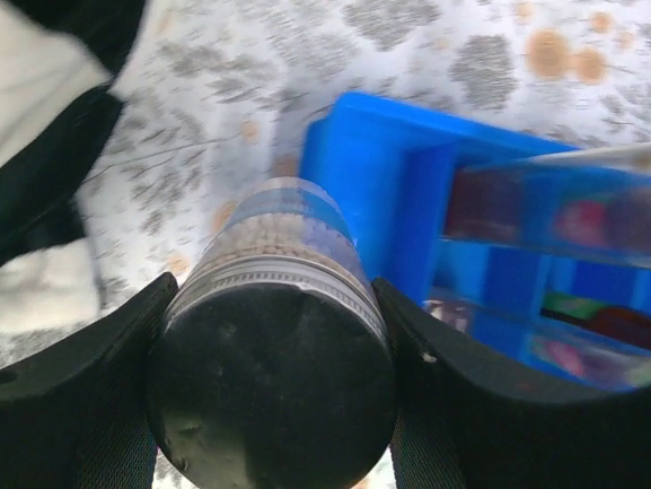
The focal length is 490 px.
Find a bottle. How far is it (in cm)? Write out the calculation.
Pixel: (269, 376)
Edges: (159, 333), (386, 333)
Size in pixels = 386 - 159 = 227 px
Real size ≈ 4.6 cm
Depth = focal length * real size / size in pixels = 490 * 4.6 / 227 = 9.9 cm
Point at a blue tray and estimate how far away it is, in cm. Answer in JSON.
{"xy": [385, 149], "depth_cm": 36.4}
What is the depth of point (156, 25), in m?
0.317
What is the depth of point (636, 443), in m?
0.045
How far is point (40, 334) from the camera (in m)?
0.329
